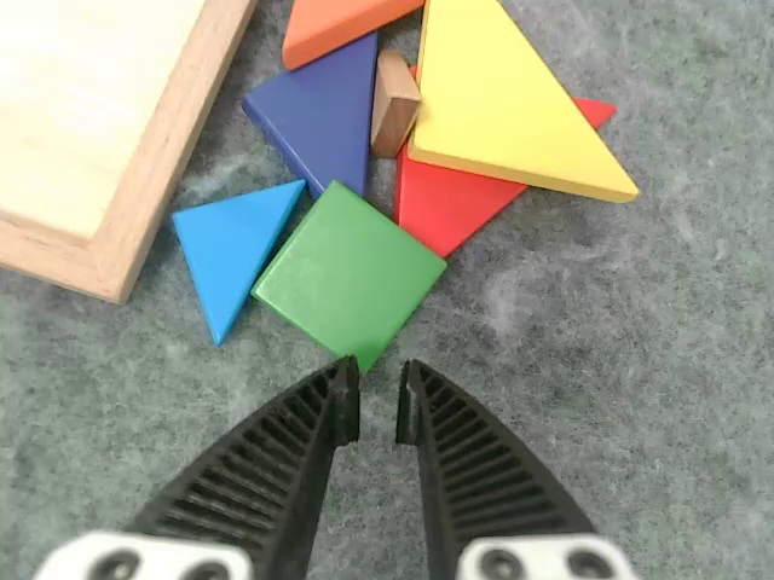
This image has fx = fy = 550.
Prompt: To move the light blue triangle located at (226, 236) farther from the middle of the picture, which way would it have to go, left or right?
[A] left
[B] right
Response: A

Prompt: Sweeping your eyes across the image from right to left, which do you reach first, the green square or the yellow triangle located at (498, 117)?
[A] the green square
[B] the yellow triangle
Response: B

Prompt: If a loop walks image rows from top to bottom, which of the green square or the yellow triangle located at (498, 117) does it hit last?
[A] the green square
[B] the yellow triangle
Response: A

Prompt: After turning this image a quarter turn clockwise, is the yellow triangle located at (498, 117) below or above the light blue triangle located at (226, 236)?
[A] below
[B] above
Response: A

